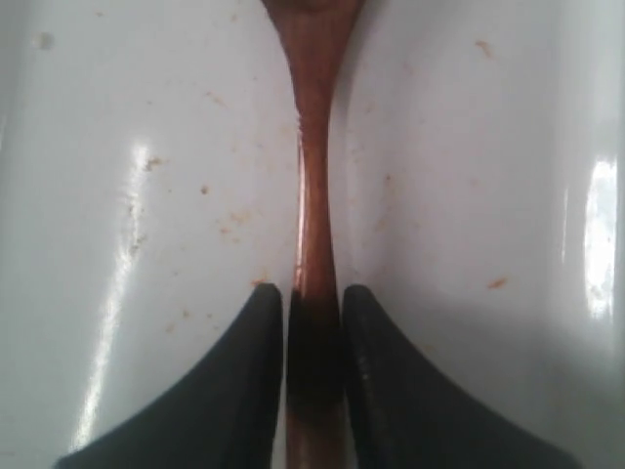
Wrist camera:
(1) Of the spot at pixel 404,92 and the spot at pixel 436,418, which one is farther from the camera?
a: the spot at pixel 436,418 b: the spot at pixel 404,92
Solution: b
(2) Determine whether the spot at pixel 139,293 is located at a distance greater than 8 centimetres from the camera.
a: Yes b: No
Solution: a
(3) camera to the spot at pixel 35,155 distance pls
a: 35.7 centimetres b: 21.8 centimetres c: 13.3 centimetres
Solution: c
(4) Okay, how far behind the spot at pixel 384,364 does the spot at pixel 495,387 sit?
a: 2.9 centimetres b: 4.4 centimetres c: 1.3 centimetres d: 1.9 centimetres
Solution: b
